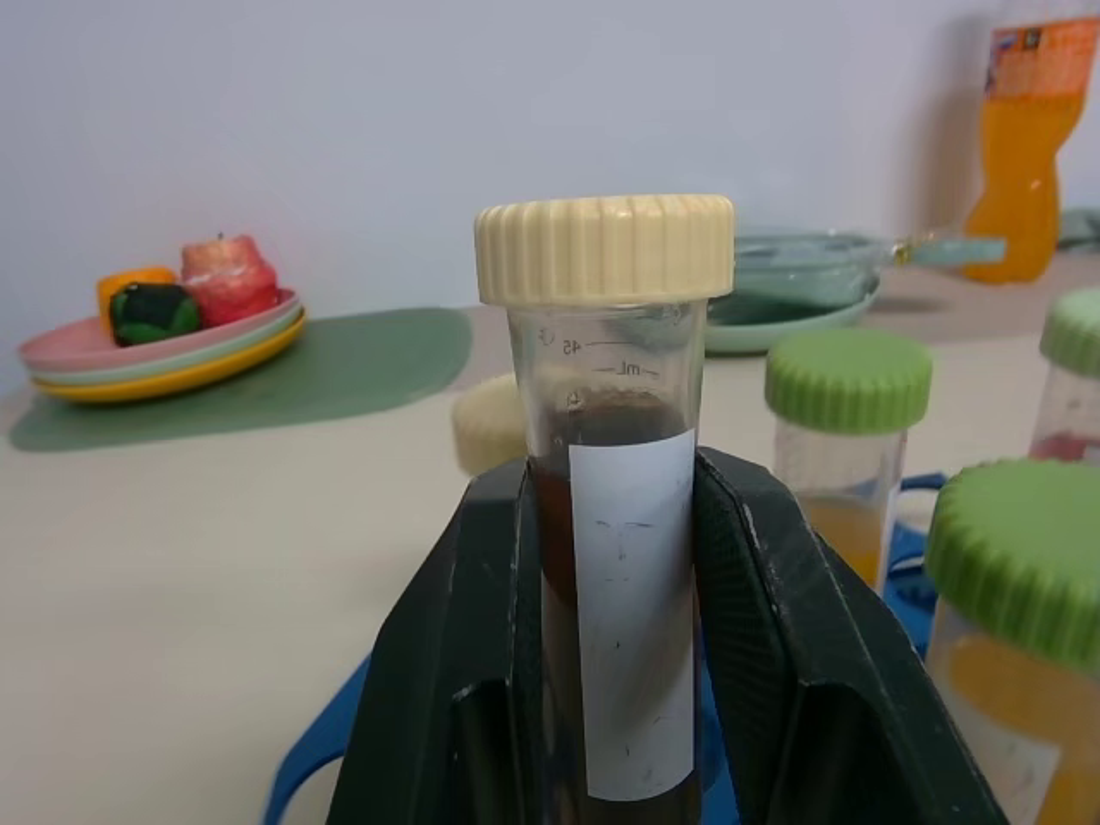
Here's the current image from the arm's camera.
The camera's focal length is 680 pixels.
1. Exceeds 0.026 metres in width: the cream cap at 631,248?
no
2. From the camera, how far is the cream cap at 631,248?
around 7.5 centimetres
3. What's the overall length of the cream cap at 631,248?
around 3.1 centimetres
